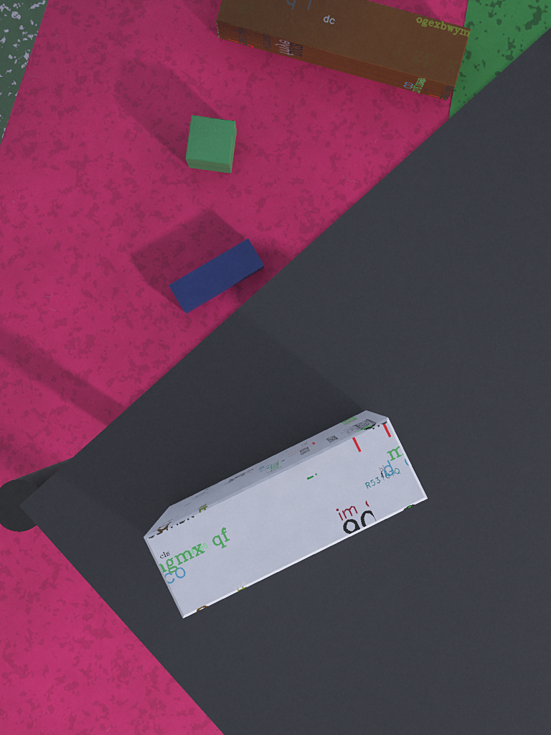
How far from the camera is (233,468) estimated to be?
14.67 inches

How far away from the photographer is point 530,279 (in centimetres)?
37.4

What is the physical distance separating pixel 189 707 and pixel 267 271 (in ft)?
1.152

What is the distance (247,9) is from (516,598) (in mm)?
529

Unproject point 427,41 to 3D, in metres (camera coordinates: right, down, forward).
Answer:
(0.116, -0.248, 0.743)

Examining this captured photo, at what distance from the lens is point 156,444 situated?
373 mm

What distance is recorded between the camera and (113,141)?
2.564 ft

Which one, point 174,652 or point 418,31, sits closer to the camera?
point 174,652

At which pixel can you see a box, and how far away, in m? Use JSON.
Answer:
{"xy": [352, 39], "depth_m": 0.743}

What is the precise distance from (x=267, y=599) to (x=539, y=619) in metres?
0.104

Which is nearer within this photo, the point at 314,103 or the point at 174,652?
the point at 174,652

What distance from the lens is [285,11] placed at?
744 millimetres

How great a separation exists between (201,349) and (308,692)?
0.136 m

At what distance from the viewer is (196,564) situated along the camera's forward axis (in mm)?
298

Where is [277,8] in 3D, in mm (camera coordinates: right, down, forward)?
(1, -272, 744)

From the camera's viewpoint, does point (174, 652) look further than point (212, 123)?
No

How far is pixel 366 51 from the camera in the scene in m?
0.743

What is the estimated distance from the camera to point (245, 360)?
373mm
